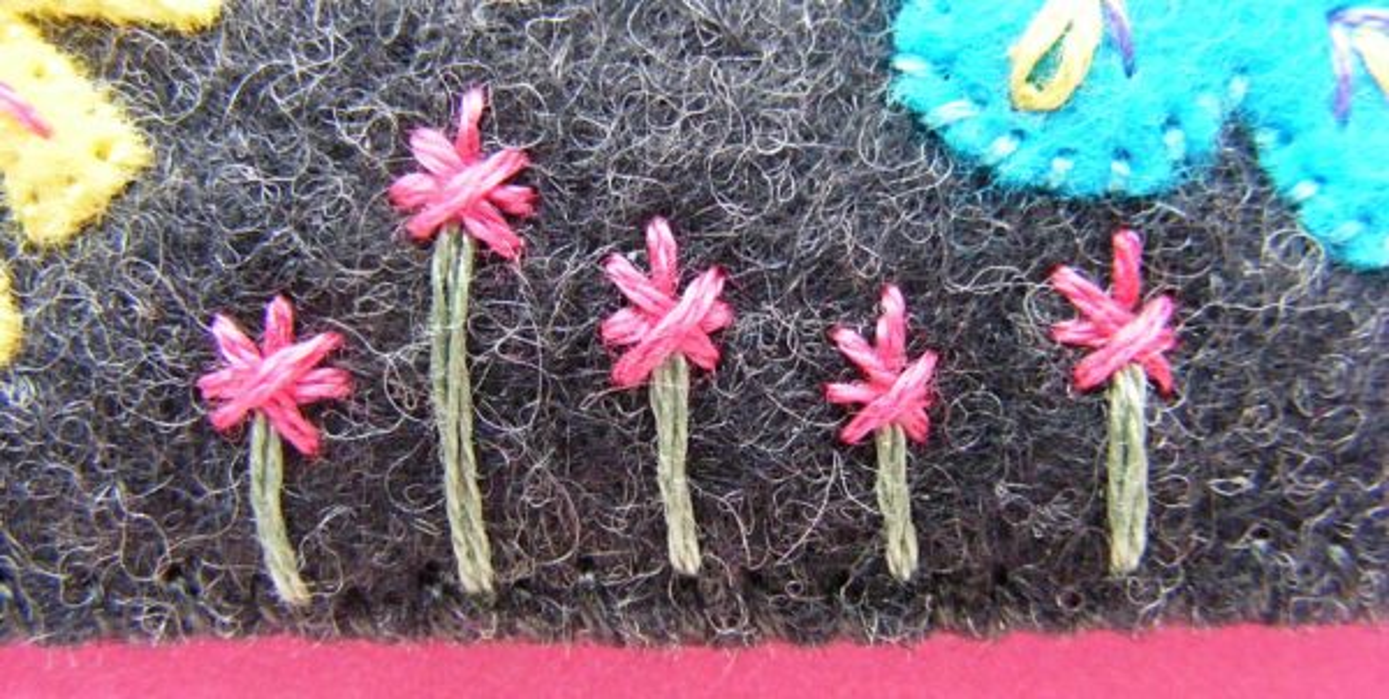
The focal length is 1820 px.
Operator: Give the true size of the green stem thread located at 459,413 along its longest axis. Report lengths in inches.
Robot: Best guess, 0.6 inches.
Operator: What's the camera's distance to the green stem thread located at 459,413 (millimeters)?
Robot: Close to 82 millimeters.
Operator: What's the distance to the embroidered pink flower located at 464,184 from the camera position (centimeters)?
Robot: Roughly 8.0 centimeters from the viewpoint.
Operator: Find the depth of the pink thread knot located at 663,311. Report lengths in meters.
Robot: Estimated at 0.081 meters.
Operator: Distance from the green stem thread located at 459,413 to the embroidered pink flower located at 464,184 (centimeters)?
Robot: Best guess: 1.0 centimeters.
